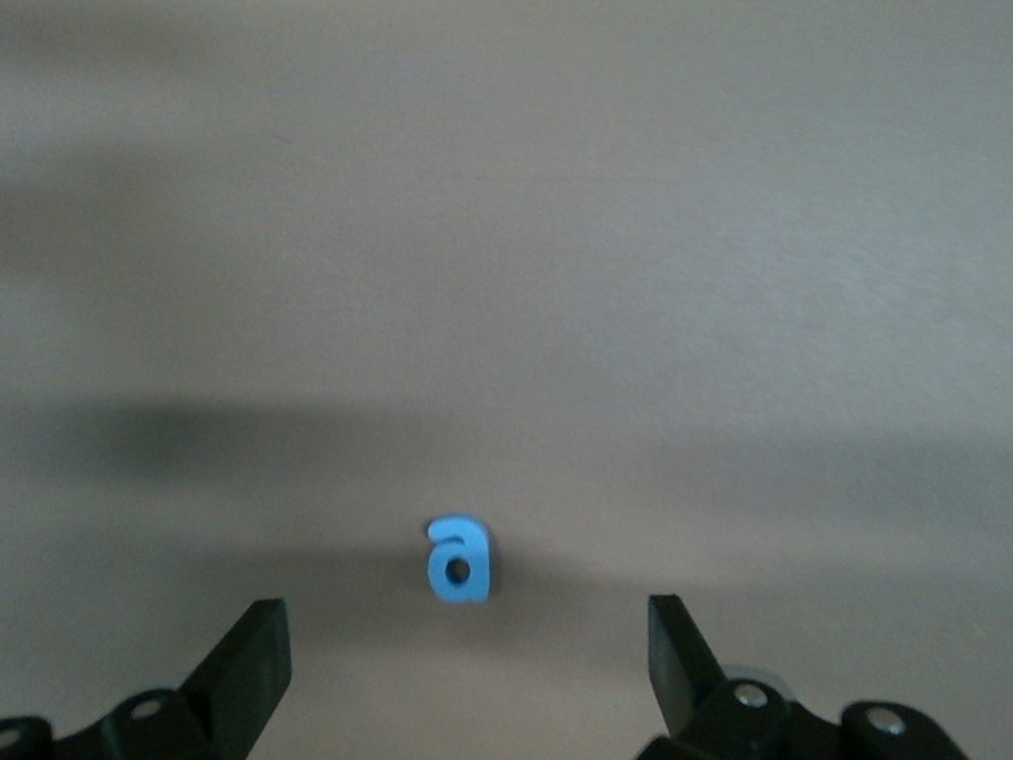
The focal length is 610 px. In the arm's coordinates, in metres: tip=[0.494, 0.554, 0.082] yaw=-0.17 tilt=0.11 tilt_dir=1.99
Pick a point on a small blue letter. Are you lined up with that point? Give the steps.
Small blue letter: at (462, 558)
Spot straight below the gripper: (495, 525)
Gap right in the picture ≈ -0.012 m
Gap up in the picture ≈ -0.011 m
Picture right, in the arm's axes = (cos(yaw), sin(yaw)) = (cos(-0.17), sin(-0.17)) = (0.986, -0.169)
Picture up, in the arm's axes = (-sin(yaw), cos(yaw)) = (0.169, 0.986)
Move = gap right × picture right + gap up × picture up = -0.012 × (0.986, -0.169) + (-0.011) × (0.169, 0.986) = (-0.014, -0.009) m
New position = tip + move = (0.494, 0.554) + (-0.014, -0.009) = (0.480, 0.545) m
Length of the move = √((-0.014)² + (-0.009)²) = 0.017 m
Lined up (within 0.02 m)? 0.017 < 0.02, so yes
